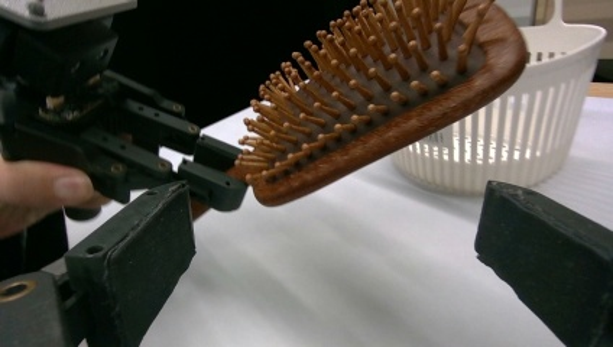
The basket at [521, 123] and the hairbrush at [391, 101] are 0.151 m apart.
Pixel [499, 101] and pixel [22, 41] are 0.261 m apart.
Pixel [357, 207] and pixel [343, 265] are 0.063 m apart.
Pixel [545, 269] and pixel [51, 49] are 0.205 m apart.
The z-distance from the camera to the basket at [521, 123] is 0.215 m.
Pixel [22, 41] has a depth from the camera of 0.140 m.
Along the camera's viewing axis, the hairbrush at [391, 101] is 0.119 m out.
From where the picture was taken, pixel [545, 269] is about 0.071 m away.
